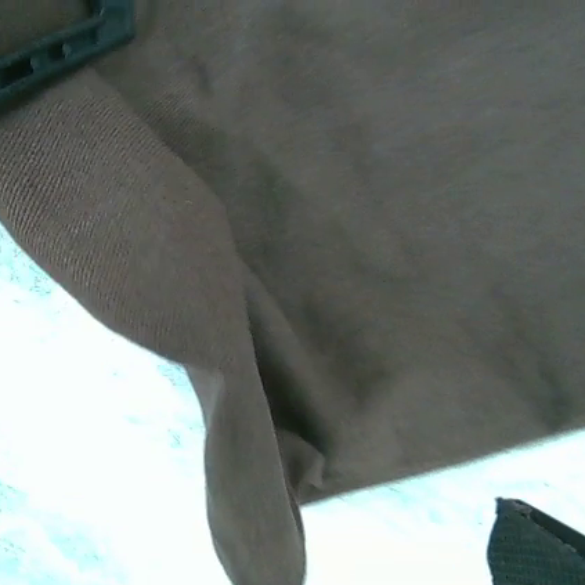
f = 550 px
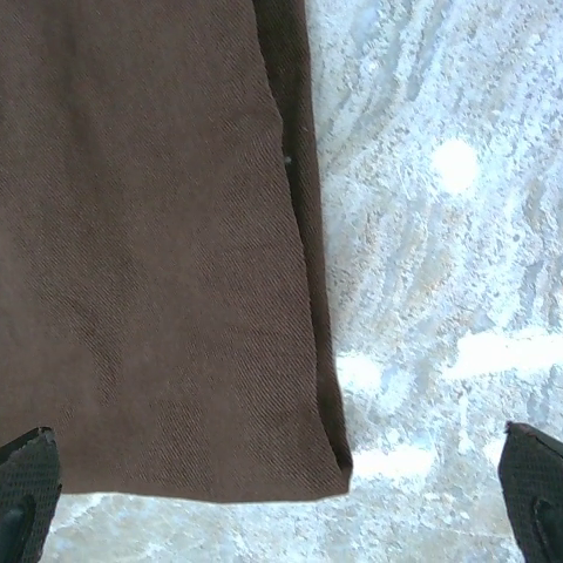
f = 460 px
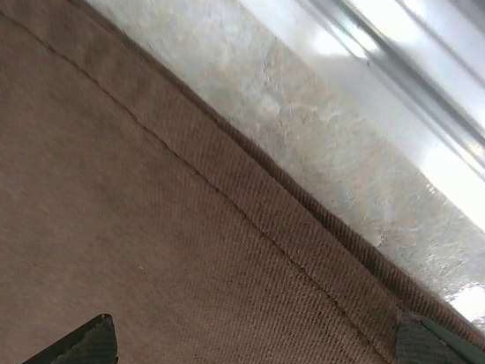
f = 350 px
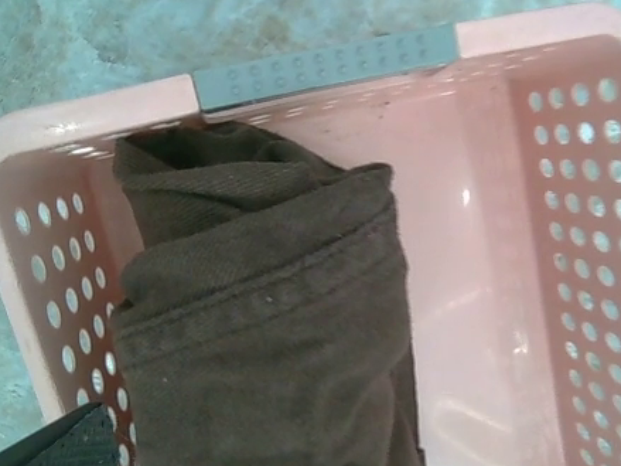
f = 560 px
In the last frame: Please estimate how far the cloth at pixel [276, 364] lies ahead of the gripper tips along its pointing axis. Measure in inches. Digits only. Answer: 1.6
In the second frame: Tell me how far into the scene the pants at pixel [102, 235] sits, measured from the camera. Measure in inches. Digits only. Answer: 8.1
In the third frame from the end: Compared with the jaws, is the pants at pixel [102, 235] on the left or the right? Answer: left
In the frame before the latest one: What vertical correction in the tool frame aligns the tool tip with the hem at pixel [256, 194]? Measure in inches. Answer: up by 1.1
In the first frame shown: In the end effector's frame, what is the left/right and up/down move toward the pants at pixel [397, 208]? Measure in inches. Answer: right by 2.3, up by 1.2
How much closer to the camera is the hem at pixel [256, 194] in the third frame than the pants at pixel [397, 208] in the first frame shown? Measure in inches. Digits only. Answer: 3.1
